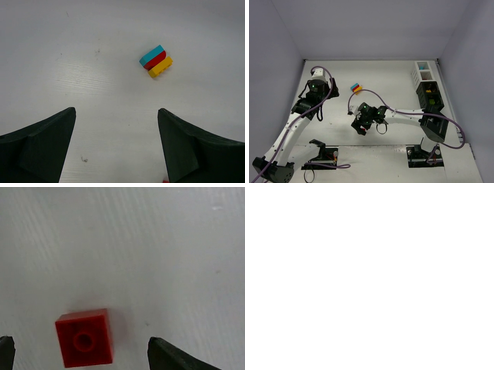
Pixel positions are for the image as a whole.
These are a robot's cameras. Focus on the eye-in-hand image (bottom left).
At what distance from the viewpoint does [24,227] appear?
0.598ft

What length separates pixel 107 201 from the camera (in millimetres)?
177

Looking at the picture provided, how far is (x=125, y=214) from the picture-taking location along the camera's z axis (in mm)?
178

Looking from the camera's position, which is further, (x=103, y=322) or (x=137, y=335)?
(x=137, y=335)

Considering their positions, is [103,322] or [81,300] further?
[81,300]

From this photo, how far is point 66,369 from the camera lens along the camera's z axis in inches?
7.69

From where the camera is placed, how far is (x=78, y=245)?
0.598 feet

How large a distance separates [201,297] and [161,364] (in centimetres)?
7.2

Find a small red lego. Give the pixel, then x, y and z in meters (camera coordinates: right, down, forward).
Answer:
(83, 339), at (-0.024, 0.038, 0.171)

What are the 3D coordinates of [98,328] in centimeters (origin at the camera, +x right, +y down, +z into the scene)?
(-1.5, 3.1, 16.8)

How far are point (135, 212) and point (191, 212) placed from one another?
0.108ft

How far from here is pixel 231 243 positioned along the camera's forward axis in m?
0.178

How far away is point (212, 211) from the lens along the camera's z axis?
17.5 centimetres

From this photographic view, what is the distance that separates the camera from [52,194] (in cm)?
17.8

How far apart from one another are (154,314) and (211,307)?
1.39 inches

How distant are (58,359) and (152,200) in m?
0.125

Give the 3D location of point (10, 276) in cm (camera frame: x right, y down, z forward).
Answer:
(-7.8, -0.2, 18.8)
